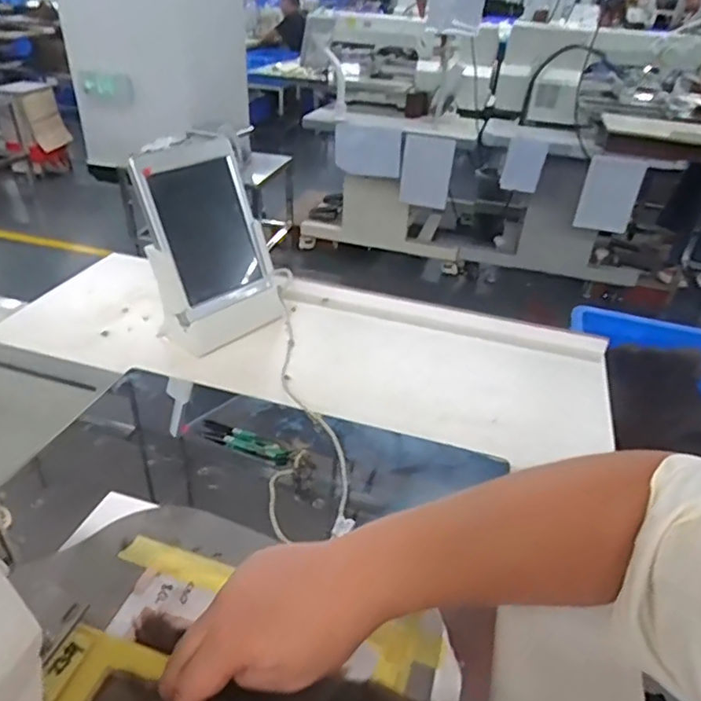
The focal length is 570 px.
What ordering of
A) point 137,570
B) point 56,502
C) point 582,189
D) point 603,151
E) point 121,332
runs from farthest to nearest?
point 582,189, point 603,151, point 121,332, point 56,502, point 137,570

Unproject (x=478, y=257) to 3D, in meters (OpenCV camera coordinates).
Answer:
(0.634, -0.459, 2.800)

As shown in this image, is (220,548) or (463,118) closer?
(220,548)

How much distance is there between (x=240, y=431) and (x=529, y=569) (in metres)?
0.325

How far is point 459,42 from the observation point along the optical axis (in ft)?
7.805

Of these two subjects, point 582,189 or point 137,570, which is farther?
point 582,189

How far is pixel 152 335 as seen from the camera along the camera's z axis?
2.559ft

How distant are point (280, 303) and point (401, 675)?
541mm

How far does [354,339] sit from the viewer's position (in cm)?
81.4

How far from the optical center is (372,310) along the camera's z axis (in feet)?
2.886

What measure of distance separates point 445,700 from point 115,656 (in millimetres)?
231

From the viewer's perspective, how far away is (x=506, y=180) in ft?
7.965

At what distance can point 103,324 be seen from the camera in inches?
31.39

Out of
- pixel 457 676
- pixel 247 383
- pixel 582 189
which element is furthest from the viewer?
pixel 582 189

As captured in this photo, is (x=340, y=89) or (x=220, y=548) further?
(x=340, y=89)

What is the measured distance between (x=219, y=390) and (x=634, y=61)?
2490 millimetres

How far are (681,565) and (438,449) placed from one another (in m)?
0.287

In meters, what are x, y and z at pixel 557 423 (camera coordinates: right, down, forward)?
(0.251, 0.089, 0.687)

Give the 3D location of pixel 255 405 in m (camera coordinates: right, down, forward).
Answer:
(-0.107, 0.063, 0.641)

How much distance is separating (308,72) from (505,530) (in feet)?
8.420

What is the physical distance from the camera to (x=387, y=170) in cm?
260.1

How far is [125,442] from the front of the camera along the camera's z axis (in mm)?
585

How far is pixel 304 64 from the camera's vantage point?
101.22 inches
